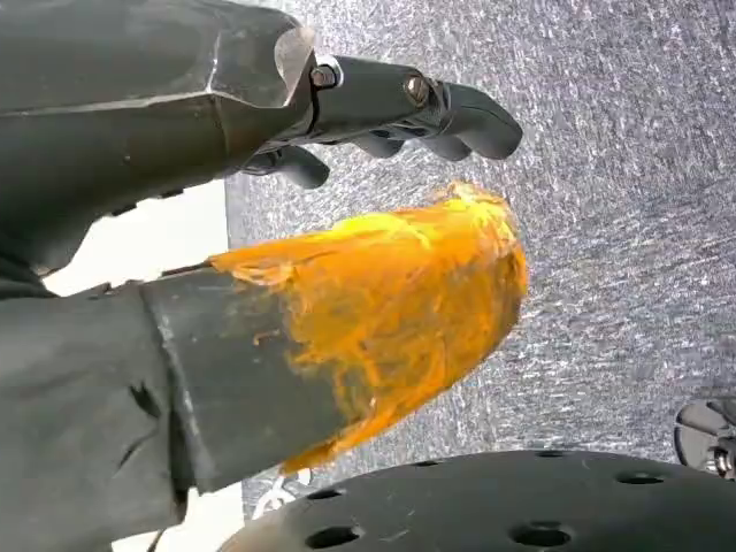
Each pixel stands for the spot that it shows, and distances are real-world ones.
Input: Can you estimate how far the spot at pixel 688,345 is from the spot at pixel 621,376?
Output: 8.0cm
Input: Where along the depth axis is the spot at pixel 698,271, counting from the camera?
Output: 48.6cm
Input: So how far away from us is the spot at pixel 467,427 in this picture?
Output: 71.1cm
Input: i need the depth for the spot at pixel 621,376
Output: 54.6cm
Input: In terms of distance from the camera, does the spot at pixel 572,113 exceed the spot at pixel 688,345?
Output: Yep
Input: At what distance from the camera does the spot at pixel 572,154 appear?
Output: 59.8cm
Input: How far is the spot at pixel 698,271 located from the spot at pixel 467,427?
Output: 37.1cm
